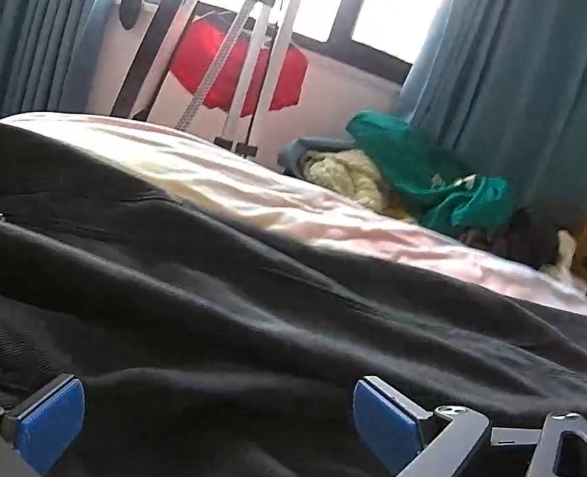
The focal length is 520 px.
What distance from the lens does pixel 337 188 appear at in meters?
1.50

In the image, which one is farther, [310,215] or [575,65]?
[575,65]

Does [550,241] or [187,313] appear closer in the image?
[187,313]

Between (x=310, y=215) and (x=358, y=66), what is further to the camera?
(x=358, y=66)

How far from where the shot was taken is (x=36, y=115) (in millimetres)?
570

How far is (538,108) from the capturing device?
5.716ft

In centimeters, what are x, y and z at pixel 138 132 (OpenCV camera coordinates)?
(-18.1, -12.8, 58.4)

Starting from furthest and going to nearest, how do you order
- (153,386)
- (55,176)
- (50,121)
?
(50,121) → (55,176) → (153,386)

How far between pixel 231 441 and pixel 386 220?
52.8cm

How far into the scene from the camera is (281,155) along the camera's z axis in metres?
1.61

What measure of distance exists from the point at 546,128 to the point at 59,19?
1799 millimetres

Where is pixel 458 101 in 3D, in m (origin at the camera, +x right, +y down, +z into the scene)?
(0.598, -0.483, 1.731)

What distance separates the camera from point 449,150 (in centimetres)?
178.4

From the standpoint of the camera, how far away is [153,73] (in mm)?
1041

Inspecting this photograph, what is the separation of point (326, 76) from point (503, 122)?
67.4 cm

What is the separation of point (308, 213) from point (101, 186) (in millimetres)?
308

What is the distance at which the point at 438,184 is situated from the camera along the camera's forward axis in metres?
1.59

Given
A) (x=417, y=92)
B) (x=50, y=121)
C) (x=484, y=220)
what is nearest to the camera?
(x=50, y=121)

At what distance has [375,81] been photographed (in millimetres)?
1815

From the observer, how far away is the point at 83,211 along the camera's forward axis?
1.003 ft

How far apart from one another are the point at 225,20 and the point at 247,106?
0.25m

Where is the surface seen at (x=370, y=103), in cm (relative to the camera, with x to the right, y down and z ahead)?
(28.7, -49.0, 182.5)

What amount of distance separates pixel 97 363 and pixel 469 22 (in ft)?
5.90
